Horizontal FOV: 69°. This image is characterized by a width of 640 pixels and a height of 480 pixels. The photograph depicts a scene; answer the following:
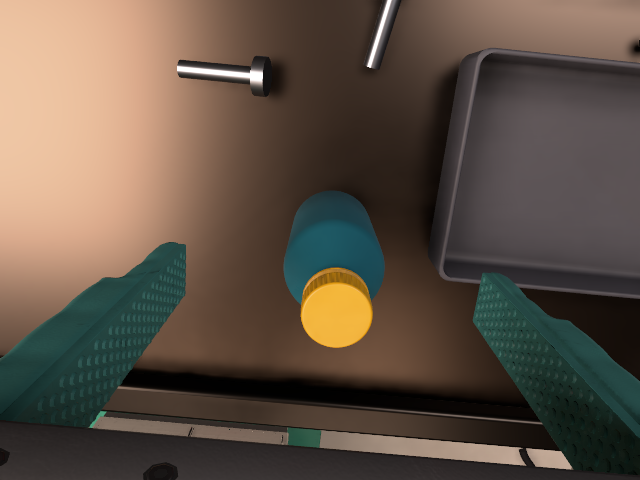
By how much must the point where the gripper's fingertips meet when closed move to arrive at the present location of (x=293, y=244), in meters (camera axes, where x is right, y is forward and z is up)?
(-0.018, 0.016, 0.017)

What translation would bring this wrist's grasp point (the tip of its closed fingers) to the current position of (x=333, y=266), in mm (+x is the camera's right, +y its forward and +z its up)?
(0, -7, 8)

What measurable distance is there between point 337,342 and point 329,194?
0.12 meters

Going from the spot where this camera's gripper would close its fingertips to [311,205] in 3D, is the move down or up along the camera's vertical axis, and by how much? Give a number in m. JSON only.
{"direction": "up", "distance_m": 0.039}

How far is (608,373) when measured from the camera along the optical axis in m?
0.13

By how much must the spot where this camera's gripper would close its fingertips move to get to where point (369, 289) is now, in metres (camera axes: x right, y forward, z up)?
(0.017, 0.007, -0.003)

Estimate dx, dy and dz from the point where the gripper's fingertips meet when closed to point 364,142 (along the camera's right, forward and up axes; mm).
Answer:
(22, 83, 79)

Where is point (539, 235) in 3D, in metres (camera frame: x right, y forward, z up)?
(0.142, 0.303, 0.003)

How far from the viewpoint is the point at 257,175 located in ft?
0.97

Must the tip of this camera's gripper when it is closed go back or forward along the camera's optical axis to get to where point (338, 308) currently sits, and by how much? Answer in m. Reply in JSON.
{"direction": "back", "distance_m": 0.028}

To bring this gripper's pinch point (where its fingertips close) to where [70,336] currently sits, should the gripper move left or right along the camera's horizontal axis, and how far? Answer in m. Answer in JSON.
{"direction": "left", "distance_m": 0.069}

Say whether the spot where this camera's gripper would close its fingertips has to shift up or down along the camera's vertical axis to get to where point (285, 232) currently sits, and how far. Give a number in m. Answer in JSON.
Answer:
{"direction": "up", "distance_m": 0.024}

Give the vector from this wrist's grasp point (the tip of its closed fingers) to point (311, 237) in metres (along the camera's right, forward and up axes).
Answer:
(-0.009, 0.010, 0.020)

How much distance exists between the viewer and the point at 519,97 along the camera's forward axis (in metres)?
0.28

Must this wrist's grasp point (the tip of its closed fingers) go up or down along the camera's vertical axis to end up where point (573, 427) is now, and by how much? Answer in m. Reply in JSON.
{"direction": "down", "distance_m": 0.032}

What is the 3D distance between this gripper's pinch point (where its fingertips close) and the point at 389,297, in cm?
12.2

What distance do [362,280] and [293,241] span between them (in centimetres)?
4.7

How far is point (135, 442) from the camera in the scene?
0.07m

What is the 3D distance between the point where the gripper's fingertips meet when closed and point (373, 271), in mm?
21

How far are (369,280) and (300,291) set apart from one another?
3.2 centimetres
